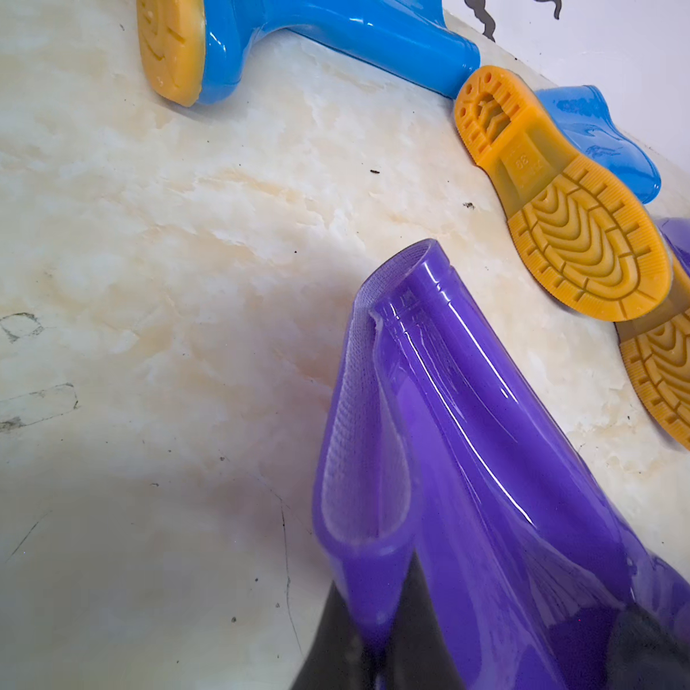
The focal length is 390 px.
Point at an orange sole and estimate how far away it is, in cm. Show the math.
Location: (586, 238)
Edges: (455, 104), (654, 308)
Size in the image = √((654 - 455)² + (308 - 104)²) = 285 px
Physical size ≈ 23.6 cm
Distance = focal length × physical size / size in the image = 390 × 23.6 / 285 = 32.3 cm
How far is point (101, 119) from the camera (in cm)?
21.5
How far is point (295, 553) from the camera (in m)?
0.17
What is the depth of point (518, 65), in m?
0.52
